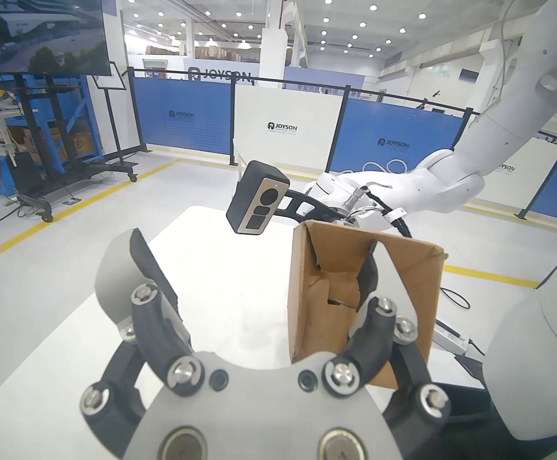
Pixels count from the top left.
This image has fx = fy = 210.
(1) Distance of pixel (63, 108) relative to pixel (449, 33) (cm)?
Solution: 614.5 cm
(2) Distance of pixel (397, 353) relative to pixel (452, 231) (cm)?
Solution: 279.5 cm
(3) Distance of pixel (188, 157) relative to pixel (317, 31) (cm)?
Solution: 365.9 cm
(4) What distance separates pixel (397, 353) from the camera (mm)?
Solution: 76 mm
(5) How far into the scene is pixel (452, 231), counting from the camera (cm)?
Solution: 210.2 cm
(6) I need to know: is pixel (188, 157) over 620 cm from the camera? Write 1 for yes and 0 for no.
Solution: 0
